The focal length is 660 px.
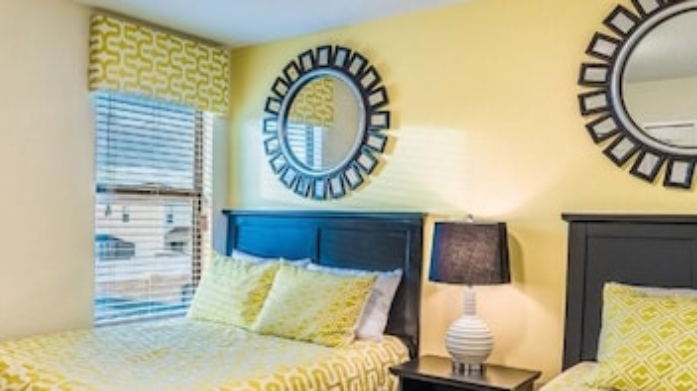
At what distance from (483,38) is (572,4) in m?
0.41

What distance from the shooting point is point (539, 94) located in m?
3.13

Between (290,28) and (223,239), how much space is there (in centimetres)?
135

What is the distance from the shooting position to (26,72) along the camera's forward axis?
9.81 feet

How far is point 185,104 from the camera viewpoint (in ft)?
12.3

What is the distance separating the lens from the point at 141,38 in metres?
3.44

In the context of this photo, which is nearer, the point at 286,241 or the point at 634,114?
the point at 634,114

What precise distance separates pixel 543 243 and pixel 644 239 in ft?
1.36

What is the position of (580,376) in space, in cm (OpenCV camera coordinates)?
(86, 68, 257)

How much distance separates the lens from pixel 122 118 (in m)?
3.50

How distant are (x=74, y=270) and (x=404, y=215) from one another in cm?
172

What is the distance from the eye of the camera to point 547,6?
3120 millimetres

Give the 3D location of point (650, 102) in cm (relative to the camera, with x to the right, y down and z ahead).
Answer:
(122, -38, 290)

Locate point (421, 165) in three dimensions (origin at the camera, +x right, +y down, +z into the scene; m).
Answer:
(0.36, -0.15, 3.46)

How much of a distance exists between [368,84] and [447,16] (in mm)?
525

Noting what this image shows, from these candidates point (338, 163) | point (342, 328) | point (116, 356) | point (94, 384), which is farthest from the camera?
point (338, 163)

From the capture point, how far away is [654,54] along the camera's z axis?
289 centimetres

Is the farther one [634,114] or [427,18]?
[427,18]

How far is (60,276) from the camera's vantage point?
10.3 feet

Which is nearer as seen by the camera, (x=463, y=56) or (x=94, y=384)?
(x=94, y=384)

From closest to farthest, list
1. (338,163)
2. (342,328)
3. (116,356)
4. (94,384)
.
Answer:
(94,384), (116,356), (342,328), (338,163)

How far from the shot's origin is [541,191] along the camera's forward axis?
3.12 m

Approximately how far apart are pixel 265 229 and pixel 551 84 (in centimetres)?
174
